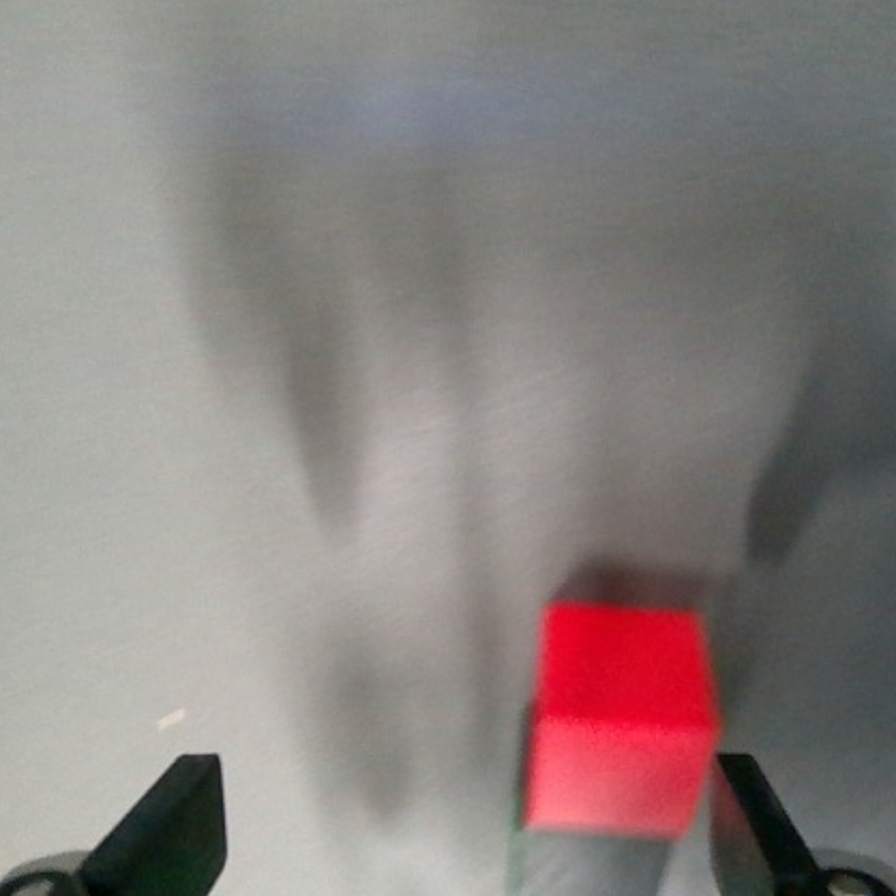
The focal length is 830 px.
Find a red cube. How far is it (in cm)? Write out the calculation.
Pixel: (624, 712)
Endpoints: (616, 835), (634, 610)
Apparent size = √((634 - 616)² + (835 - 610)²) = 226 px
True size ≈ 4.7 cm
Depth = focal length · true size / apparent size = 830 · 4.7 / 226 = 17.3 cm
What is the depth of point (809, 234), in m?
0.141
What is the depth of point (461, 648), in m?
0.198
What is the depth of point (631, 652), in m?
0.174
